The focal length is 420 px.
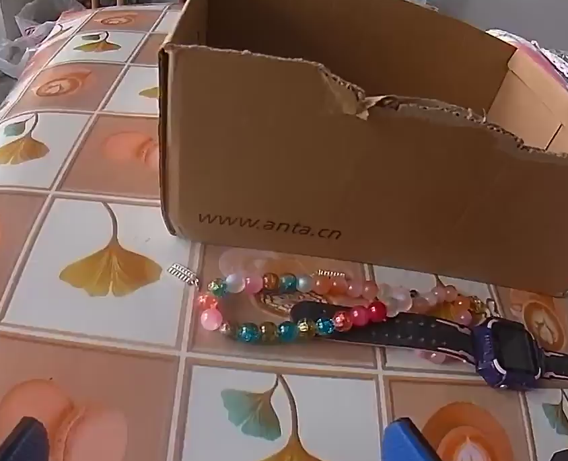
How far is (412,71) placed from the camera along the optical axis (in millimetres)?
392

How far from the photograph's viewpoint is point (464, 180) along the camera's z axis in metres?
0.192

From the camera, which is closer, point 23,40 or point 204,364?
point 204,364

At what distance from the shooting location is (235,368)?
0.179m

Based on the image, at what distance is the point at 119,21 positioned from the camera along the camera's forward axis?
455mm

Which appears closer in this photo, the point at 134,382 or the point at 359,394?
the point at 134,382

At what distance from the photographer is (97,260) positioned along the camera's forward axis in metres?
0.203

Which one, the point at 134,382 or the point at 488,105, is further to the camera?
the point at 488,105

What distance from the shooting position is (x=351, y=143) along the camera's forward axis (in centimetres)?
17.7

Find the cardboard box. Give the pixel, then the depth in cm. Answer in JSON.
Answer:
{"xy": [379, 181], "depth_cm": 19.3}

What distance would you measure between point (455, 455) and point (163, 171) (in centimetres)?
19.9

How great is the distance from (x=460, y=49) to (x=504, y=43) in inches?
2.05

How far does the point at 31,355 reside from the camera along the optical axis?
15.7 centimetres

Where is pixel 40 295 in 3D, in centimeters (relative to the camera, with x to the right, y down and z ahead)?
(-12.2, 2.9, 18.0)

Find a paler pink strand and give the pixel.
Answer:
[345, 282]

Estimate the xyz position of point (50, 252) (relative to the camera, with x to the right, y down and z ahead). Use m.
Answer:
(-0.126, 0.008, 0.200)

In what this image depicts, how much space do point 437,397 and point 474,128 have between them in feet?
0.431

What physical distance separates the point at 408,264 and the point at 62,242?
20.0cm

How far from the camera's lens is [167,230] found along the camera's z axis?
0.228 m
